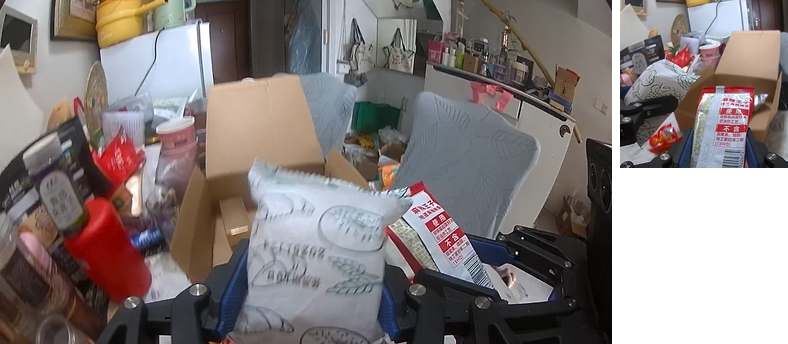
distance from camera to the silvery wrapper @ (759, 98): 14.7 inches
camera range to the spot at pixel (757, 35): 19.7 inches
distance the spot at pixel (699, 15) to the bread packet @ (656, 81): 43.1 inches
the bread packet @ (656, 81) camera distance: 4.7 inches
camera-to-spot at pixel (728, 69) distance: 18.9 inches
